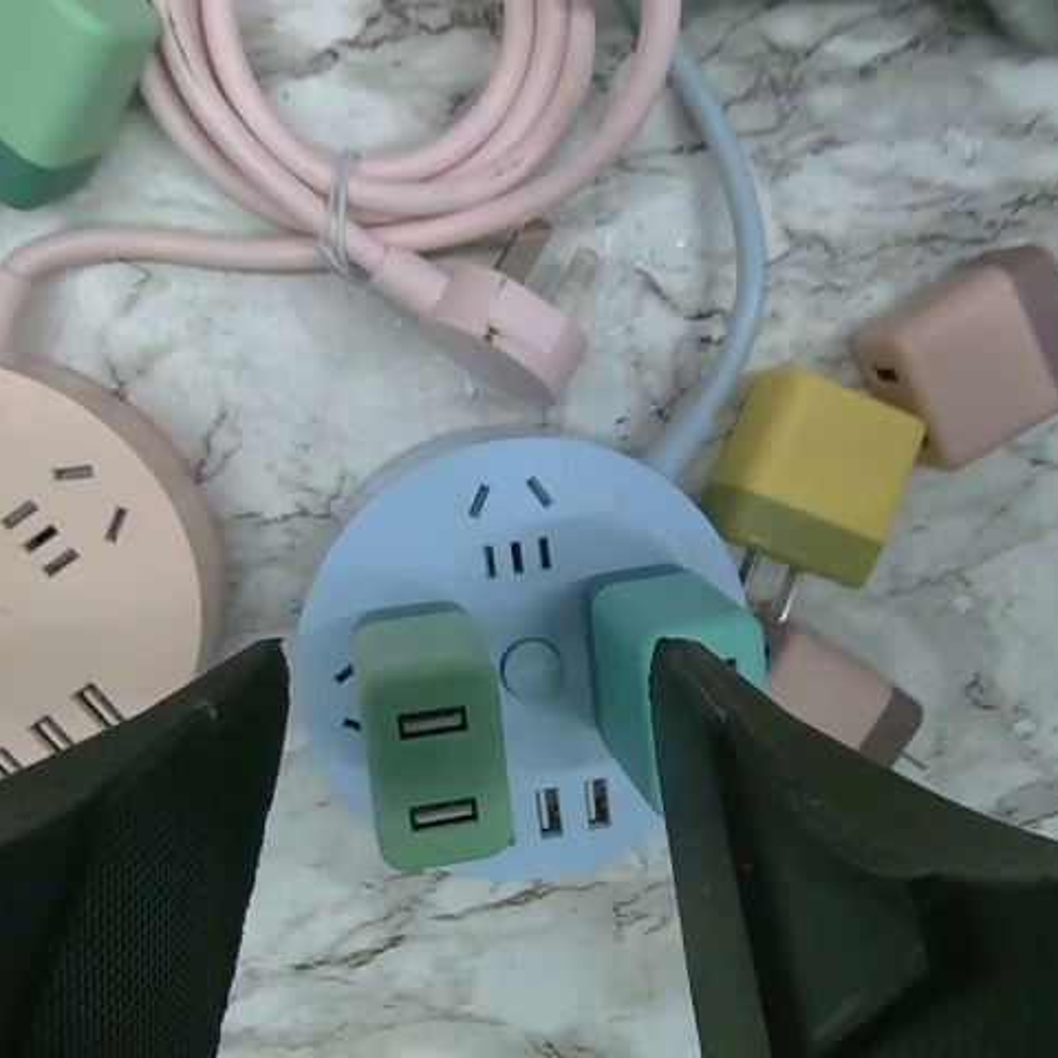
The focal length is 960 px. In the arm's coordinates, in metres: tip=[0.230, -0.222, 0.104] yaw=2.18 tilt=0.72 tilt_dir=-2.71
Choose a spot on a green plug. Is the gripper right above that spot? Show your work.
Green plug: pixel (419, 649)
Going straight down, the gripper lands at: (435, 574)
Error right in the image: about -0.005 m
Error up in the image: about -0.007 m
Image right, in the arm's axes = (cos(yaw), sin(yaw)) = (cos(2.18), sin(2.18)) = (-0.572, 0.820)
Image up, in the arm's axes = (-sin(yaw), cos(yaw)) = (-0.820, -0.572)
Move = error right * image right + error up * image up = -0.005 * (-0.572, 0.820) + (-0.007) * (-0.820, -0.572) = (0.009, 0.000) m
New position = tip + move = (0.230, -0.222) + (0.009, 0.000) = (0.239, -0.222) m
Length of the move = sqrt(0.009^2 + 0.000^2) = 0.009 m
Lined up (within 0.02 m)? 0.009 < 0.02, so yes
